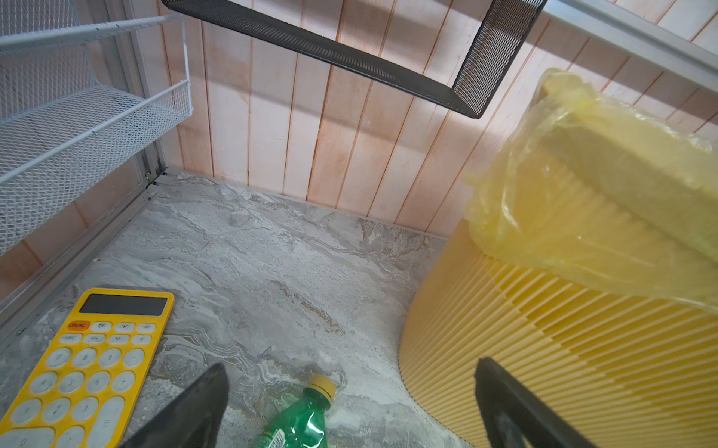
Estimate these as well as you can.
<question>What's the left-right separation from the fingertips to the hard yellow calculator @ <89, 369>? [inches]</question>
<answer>Left 9.5 inches</answer>
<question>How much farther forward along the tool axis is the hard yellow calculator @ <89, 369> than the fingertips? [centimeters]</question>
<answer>Approx. 9.6 centimeters</answer>
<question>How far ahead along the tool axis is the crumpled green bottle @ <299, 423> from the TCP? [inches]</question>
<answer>Approx. 3.0 inches</answer>
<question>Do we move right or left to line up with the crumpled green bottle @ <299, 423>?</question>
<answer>Left</answer>
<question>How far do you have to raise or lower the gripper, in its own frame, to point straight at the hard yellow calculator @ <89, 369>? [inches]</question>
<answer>Down 4.9 inches</answer>
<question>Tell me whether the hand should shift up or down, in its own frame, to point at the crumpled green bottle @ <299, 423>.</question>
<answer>Down</answer>
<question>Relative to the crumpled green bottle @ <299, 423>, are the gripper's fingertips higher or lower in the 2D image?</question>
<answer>Higher</answer>
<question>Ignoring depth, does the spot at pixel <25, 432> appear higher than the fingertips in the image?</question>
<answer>No</answer>
